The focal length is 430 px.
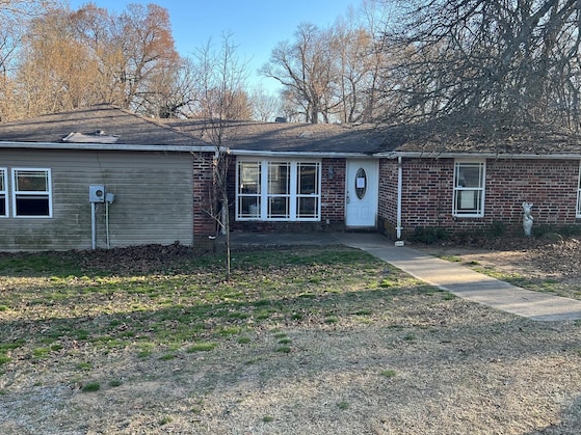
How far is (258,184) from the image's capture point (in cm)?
1327

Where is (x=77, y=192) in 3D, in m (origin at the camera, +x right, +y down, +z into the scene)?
(-5.18, -0.61, 10.47)

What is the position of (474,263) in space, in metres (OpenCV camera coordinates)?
(4.03, 1.00, 9.35)

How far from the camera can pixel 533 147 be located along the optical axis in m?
11.0

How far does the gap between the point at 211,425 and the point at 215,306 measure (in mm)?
3152

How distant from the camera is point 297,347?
4713mm

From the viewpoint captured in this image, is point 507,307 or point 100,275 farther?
point 100,275

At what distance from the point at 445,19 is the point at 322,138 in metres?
6.68

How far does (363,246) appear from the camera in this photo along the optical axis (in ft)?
36.6

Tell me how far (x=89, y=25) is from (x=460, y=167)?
3032 cm

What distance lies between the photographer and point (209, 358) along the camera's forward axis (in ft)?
14.6

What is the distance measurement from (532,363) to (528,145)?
813 centimetres

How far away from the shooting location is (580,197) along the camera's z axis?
12.4 metres

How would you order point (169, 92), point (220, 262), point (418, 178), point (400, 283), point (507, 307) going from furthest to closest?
point (169, 92) > point (418, 178) > point (220, 262) > point (400, 283) > point (507, 307)

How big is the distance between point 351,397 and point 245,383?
3.13 feet

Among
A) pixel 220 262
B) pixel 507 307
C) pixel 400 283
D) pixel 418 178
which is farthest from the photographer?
pixel 418 178

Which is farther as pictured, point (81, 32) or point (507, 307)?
point (81, 32)

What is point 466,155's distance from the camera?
37.6ft

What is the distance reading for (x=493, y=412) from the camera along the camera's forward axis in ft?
10.9

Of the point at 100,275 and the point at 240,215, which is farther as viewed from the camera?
the point at 240,215

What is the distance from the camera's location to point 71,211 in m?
10.5

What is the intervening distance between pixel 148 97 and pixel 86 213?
72.5 feet

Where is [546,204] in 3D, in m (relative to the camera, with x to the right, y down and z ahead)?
(7.30, -0.39, 12.12)
